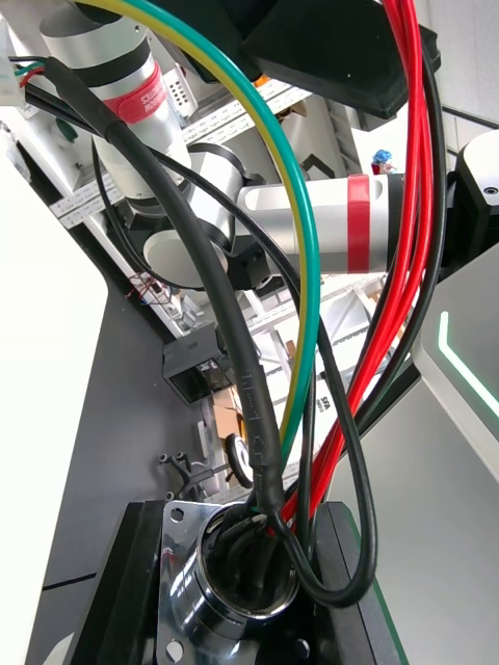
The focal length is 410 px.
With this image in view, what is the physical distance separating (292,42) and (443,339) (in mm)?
161

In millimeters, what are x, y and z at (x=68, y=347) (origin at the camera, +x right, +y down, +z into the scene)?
(-295, 28, 673)

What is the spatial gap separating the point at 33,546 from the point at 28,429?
13.9cm

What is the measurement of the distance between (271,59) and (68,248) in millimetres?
780

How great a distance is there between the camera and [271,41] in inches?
5.32

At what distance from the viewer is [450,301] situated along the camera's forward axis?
0.757 ft

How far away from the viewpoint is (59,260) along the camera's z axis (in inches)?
30.35

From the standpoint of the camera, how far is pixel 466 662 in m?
0.164

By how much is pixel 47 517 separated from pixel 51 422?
0.425 ft

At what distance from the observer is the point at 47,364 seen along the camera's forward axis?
1.991ft

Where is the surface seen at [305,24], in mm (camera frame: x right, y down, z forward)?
(20, -103, 135)

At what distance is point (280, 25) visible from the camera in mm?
135

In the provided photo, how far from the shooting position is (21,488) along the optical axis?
464mm

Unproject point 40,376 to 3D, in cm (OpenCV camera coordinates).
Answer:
(-29.3, 6.5, 57.8)

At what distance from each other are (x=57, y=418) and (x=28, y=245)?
315 millimetres

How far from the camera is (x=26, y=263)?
66.6cm

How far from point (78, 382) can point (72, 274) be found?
24.5 cm

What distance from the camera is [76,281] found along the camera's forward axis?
0.794 meters
